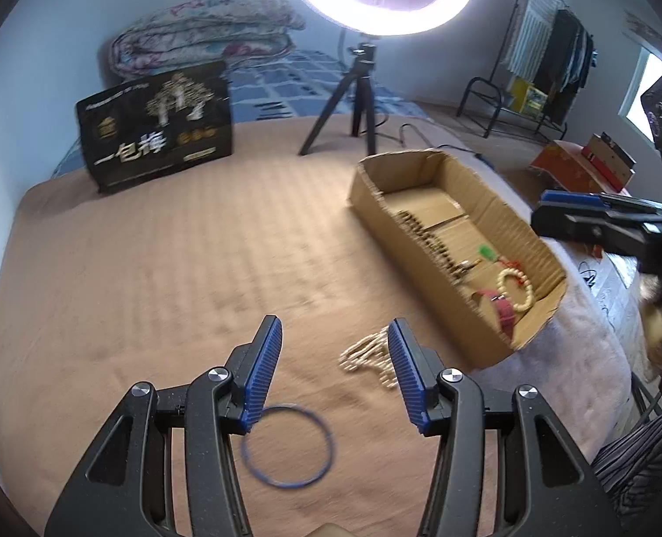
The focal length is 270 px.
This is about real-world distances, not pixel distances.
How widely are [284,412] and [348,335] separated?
8.9cm

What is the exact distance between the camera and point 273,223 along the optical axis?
12.01 inches

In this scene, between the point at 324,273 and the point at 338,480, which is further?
the point at 324,273

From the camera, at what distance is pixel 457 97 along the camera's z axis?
1738mm

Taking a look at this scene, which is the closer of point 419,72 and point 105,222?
point 105,222

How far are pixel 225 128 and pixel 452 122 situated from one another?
5.711 ft

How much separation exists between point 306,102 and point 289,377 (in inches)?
24.45

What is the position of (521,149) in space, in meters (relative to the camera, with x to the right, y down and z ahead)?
(1.497, -0.919, 1.581)

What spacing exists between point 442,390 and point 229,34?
111.7cm

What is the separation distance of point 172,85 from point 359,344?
0.394 metres

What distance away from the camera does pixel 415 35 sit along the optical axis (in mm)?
1236

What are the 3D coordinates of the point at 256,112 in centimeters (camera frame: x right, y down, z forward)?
(-16.9, -34.6, 51.5)

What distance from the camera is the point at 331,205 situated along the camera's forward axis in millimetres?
336

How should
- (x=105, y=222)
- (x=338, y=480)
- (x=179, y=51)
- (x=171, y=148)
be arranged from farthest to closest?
(x=179, y=51), (x=171, y=148), (x=105, y=222), (x=338, y=480)

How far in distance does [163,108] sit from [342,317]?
0.358m

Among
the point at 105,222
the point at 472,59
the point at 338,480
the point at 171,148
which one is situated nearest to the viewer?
the point at 338,480

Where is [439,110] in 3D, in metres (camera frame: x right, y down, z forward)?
(0.809, -1.170, 1.649)

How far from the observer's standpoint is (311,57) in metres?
1.000

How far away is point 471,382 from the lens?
0.237 ft

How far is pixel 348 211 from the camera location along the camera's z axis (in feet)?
1.094

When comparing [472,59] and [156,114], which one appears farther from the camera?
[472,59]

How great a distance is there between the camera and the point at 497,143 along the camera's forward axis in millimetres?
1503

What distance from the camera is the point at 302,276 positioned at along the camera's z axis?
0.268 meters
